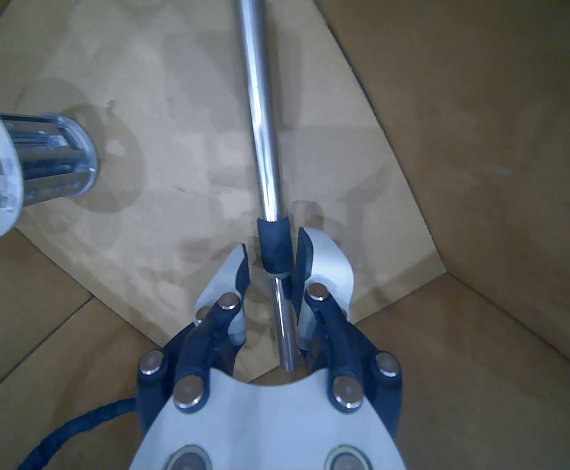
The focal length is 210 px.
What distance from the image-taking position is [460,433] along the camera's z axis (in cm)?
8.5

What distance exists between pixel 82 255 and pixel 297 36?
179mm

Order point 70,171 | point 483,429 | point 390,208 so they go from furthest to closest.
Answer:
point 390,208 > point 70,171 > point 483,429

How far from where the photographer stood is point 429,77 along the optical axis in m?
0.069

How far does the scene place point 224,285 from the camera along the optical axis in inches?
3.72

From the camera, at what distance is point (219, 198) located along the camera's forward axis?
126 mm

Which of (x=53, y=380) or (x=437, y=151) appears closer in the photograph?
(x=437, y=151)

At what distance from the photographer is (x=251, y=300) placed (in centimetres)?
15.4

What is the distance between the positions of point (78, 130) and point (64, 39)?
45 mm

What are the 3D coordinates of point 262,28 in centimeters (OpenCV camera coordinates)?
(-0.8, -9.1, 8.8)

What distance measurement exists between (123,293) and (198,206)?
0.279 feet

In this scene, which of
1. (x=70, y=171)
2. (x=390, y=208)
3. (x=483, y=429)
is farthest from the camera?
(x=390, y=208)

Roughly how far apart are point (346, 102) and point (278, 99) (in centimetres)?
3.6

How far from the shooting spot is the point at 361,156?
122 millimetres

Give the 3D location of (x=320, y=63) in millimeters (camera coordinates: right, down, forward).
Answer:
(20, -87, 104)

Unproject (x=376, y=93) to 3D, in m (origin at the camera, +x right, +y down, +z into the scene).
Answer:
(0.048, -0.070, 0.102)

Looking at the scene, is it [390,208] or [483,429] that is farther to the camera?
[390,208]

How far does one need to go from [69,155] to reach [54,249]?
0.241 ft

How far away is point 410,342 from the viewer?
128 mm

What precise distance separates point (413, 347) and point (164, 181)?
0.572 feet

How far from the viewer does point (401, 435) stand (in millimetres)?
101

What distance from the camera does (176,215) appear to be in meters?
0.128

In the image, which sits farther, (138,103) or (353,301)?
(353,301)
